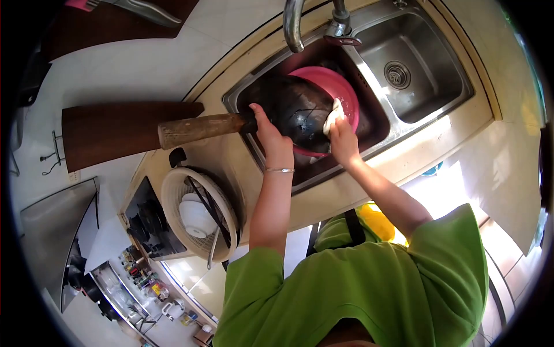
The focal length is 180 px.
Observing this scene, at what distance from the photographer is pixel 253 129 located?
1.098 feet

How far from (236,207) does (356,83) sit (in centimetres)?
54.3

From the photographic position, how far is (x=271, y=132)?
1.081 feet

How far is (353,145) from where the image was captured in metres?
0.342

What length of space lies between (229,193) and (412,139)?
54.6 centimetres

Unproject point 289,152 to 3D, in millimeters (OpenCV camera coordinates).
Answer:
(15, -29, 345)

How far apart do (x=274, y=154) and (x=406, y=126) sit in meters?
0.356

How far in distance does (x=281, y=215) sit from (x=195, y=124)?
0.224 m

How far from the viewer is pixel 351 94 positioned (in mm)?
482

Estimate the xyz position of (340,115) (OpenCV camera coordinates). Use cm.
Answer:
(13.9, -12.3, 39.2)

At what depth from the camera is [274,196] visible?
1.094 ft

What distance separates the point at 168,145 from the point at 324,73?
0.485 metres

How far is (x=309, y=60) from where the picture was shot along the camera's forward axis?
51.2 centimetres

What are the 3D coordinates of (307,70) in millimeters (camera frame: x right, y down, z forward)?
(82, -306, 500)

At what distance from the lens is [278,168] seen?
333mm

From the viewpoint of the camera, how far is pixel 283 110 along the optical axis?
1.200ft

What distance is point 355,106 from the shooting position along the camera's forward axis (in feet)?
1.612
